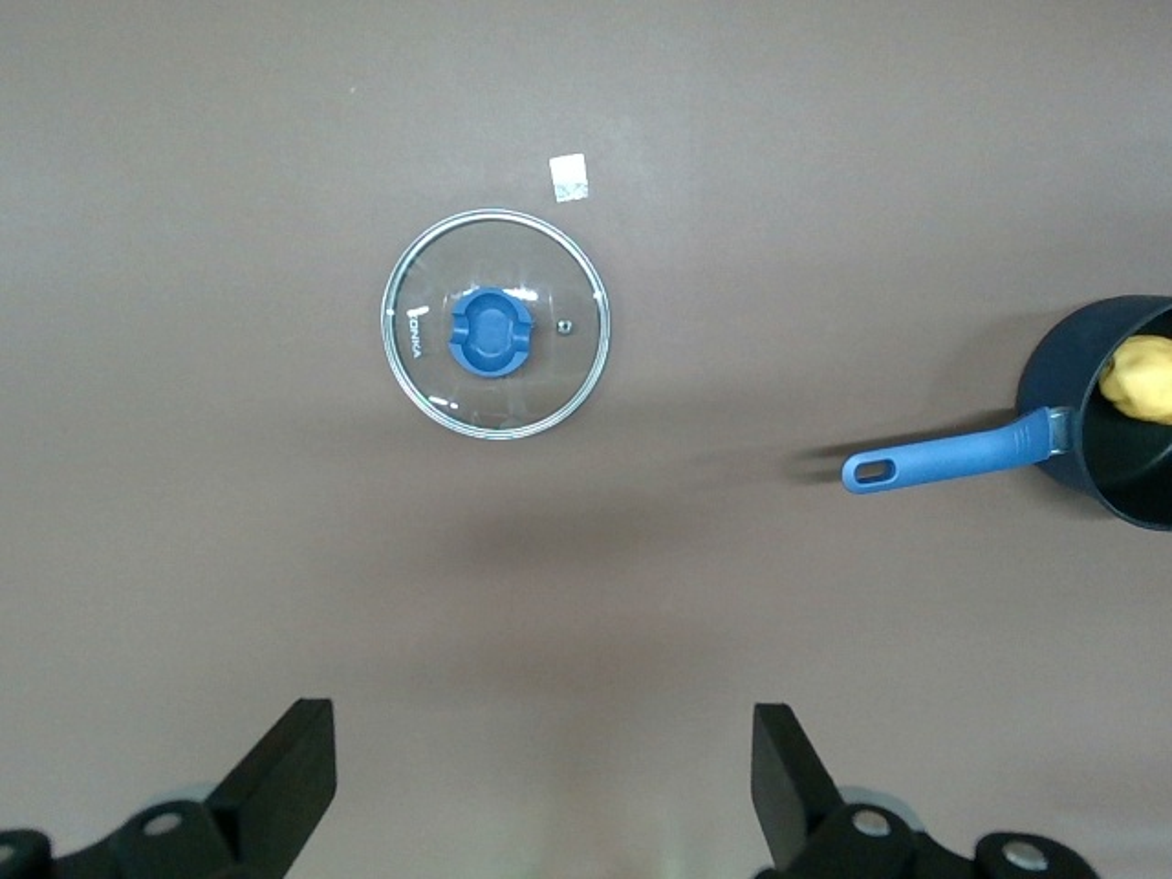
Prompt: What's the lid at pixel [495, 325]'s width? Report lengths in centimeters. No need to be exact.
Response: 17 cm

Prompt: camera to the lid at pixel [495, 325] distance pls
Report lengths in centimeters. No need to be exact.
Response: 50 cm

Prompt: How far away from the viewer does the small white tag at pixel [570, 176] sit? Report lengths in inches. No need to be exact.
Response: 20 in

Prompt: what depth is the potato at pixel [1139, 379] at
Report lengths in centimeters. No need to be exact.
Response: 51 cm

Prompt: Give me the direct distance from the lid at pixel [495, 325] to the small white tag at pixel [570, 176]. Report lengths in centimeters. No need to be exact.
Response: 12 cm

